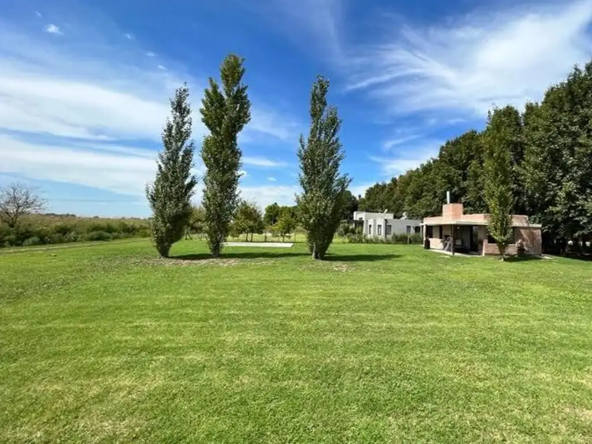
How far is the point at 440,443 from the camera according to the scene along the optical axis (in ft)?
9.71

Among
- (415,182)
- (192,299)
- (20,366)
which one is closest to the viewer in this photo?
(20,366)

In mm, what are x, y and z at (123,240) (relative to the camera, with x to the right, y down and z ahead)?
(-16126, 1702, 35375)

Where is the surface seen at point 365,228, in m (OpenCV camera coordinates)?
(7.26, 0.64, 39.78)

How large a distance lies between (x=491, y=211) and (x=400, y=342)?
16.3m

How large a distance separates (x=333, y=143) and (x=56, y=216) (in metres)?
40.2

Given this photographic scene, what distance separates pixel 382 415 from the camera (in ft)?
10.9

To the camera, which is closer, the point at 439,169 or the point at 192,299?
the point at 192,299

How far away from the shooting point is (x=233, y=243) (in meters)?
31.6

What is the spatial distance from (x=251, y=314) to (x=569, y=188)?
22047mm

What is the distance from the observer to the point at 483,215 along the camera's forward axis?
2173cm

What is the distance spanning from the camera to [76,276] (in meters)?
10.5

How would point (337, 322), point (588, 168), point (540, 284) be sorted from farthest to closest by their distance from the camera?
point (588, 168) → point (540, 284) → point (337, 322)

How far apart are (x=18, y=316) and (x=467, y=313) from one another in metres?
7.87

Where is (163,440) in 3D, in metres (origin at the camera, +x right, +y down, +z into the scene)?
(-1.03, 1.70, 2.96)

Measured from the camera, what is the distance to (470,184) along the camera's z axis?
33875 mm

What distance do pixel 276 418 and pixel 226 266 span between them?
34.6 ft

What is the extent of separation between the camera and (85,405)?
11.4 ft

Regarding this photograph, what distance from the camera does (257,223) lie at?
1459 inches

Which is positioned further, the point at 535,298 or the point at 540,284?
the point at 540,284

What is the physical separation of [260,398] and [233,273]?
27.0 feet

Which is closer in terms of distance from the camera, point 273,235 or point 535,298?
point 535,298

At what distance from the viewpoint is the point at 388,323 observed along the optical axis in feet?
20.4
